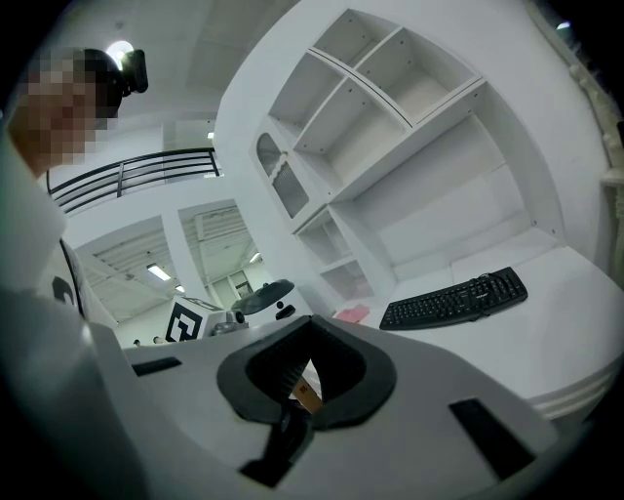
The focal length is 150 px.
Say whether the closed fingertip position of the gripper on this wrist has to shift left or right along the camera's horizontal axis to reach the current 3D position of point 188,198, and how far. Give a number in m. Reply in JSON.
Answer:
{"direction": "left", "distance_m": 1.552}

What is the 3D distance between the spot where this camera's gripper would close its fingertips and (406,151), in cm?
62.1

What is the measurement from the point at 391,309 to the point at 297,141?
0.808 meters

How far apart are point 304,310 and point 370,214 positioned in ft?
2.712

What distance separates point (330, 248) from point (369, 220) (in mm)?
296

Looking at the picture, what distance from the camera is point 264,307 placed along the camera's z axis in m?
0.932

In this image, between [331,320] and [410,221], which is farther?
[410,221]

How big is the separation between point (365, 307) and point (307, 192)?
0.574 metres

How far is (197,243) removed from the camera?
2.446 metres

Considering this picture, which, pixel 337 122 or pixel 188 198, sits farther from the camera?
pixel 188 198

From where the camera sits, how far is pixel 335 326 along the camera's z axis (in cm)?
9.0

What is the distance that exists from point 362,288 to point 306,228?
0.523m

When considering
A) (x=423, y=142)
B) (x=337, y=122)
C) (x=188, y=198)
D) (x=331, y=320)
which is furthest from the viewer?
(x=188, y=198)

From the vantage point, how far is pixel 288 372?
7.8 centimetres

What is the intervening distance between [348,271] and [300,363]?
0.883 m

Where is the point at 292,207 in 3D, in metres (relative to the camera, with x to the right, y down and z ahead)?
(-0.101, -0.207, 0.748)

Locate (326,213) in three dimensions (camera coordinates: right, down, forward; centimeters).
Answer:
(6.4, -15.7, 66.9)

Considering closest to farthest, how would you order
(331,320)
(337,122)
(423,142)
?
(331,320), (423,142), (337,122)

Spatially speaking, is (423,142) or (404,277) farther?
(404,277)

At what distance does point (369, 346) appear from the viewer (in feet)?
0.217

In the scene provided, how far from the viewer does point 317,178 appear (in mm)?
635

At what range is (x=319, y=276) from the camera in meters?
0.797

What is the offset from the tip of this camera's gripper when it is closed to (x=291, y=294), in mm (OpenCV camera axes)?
(-152, 300, 962)

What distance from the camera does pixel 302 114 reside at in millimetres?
721

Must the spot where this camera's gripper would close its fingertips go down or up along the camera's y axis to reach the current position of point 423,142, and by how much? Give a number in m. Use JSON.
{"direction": "up", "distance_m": 0.440}

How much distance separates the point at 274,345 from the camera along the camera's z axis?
0.230 feet

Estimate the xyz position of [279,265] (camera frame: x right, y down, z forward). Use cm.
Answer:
(-34.2, 18.5, 150.1)
